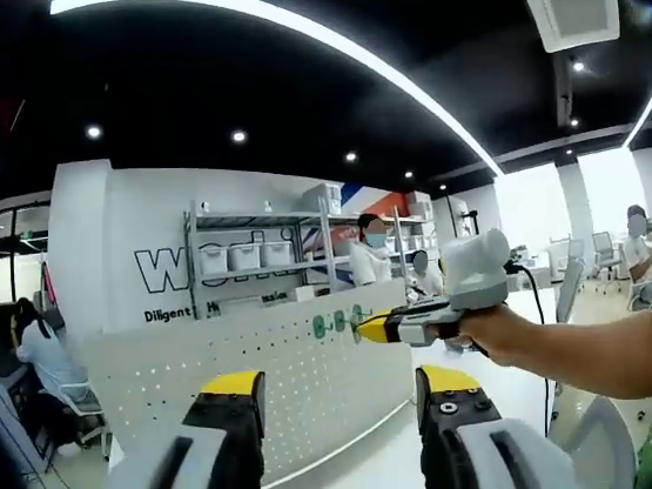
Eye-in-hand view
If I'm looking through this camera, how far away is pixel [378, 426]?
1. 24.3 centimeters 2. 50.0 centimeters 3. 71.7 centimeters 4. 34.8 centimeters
2. 50.0 centimeters
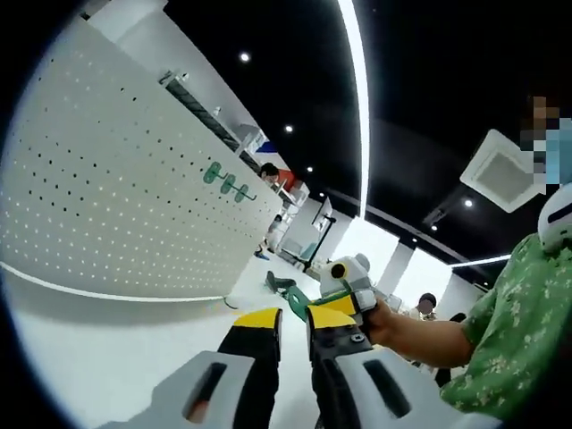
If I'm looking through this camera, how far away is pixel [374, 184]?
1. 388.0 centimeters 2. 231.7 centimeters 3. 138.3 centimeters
1. 388.0 centimeters
